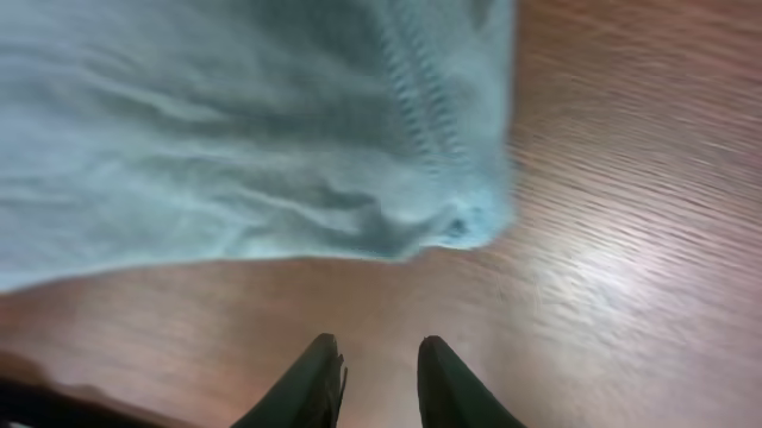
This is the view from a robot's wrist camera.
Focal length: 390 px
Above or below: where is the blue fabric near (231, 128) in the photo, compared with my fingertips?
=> above
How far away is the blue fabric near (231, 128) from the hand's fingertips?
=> about 94 millimeters
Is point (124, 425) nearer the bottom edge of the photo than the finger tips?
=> yes
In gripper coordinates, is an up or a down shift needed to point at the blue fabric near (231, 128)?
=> up
